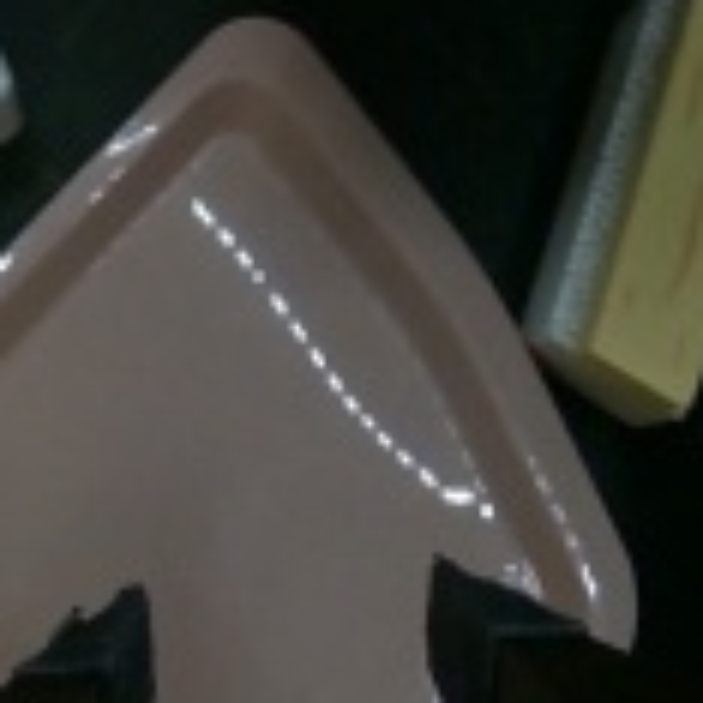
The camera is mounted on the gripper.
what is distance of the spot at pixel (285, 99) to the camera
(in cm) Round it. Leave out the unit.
22
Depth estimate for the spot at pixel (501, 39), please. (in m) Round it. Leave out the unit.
0.25
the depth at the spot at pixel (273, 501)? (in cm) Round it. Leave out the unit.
22
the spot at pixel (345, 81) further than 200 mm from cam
yes
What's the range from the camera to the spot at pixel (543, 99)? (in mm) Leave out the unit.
246
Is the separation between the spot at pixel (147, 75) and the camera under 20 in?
yes
